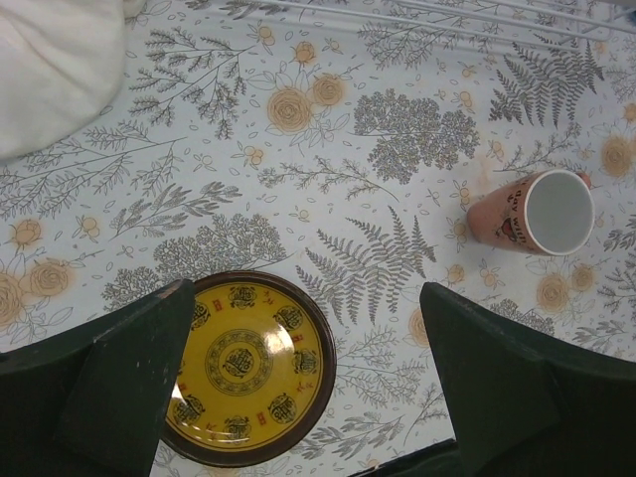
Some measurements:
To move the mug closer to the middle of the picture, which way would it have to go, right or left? left
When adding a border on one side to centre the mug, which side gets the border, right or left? right
